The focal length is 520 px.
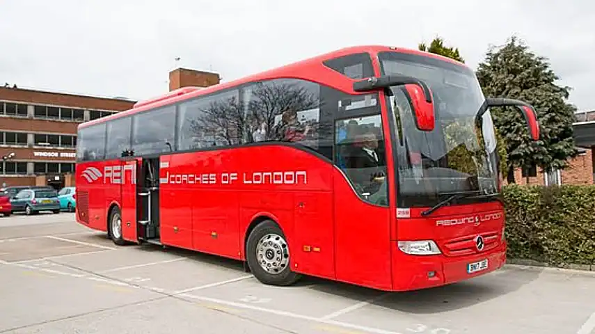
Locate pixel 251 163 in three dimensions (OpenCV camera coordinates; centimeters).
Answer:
(-77, -6, 877)

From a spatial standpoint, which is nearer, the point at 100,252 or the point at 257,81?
the point at 257,81

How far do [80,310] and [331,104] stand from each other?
4.36m

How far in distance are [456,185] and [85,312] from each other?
507cm

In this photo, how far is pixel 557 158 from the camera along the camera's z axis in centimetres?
1573

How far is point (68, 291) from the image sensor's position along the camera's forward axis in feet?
26.9

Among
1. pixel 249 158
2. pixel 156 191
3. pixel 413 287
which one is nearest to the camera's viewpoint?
pixel 413 287

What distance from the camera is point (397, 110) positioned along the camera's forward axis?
6.52 m

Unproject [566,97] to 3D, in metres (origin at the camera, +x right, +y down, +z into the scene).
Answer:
(7.84, -2.02, 15.23)

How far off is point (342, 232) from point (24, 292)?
16.9ft

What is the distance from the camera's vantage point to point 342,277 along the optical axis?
6988 mm

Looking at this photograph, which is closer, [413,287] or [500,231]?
[413,287]

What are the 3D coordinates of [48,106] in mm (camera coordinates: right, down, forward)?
(-27013, -6527, 56688)

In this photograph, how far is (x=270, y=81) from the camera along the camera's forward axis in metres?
8.53

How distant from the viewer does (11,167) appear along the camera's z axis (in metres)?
53.1

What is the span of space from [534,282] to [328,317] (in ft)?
13.1

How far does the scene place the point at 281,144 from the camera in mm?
8125

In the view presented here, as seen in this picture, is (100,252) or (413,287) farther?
(100,252)

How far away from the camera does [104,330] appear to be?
5996mm

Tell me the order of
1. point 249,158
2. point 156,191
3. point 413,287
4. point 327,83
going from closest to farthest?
point 413,287 → point 327,83 → point 249,158 → point 156,191

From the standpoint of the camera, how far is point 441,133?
671 centimetres

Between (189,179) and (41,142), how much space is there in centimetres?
5159

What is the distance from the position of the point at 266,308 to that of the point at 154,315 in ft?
4.70
